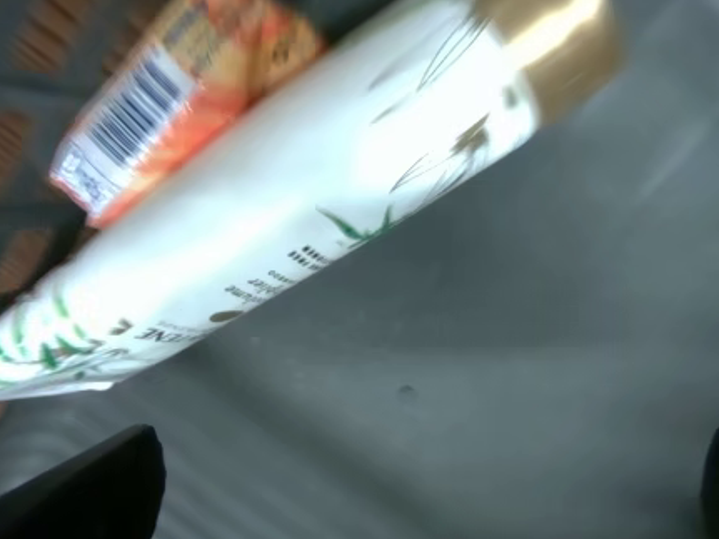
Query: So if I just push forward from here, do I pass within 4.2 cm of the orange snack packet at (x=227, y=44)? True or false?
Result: False
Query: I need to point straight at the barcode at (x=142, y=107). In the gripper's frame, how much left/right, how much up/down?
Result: Left by 6.9 cm, then up by 4.9 cm
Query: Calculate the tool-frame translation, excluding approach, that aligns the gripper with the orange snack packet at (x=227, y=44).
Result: Left by 4.7 cm, then up by 6.3 cm
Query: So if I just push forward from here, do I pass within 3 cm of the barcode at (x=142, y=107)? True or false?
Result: False
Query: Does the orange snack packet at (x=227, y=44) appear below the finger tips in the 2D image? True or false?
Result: False
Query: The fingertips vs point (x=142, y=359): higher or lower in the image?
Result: Lower
